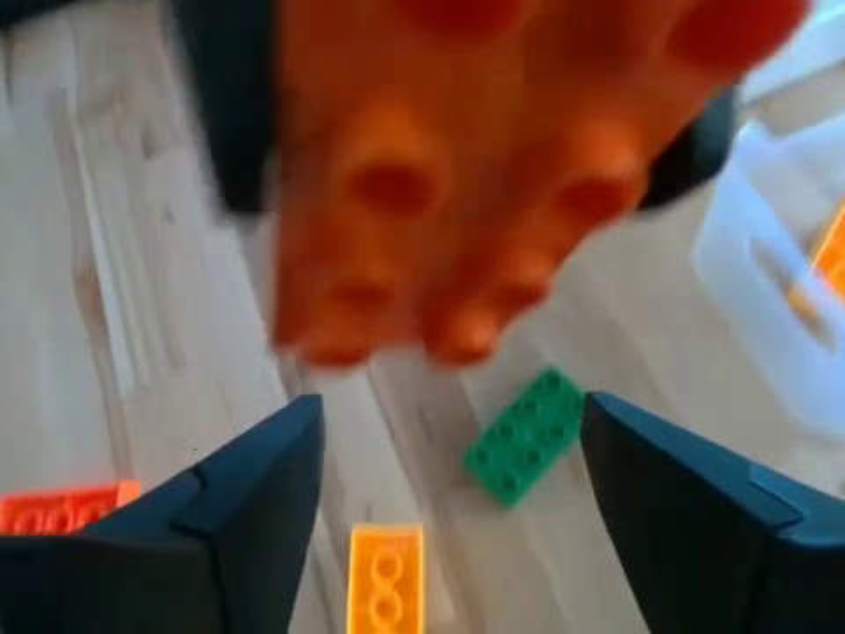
- When the wrist drifts right in the image from above the orange block near (386,578), is it going away from or toward the green block near (523,434)?
A) toward
B) away from
- A
- After a quarter turn counterclockwise, is the orange block near (386,578) above or below the green block near (523,434)?
A) below
B) above
- A
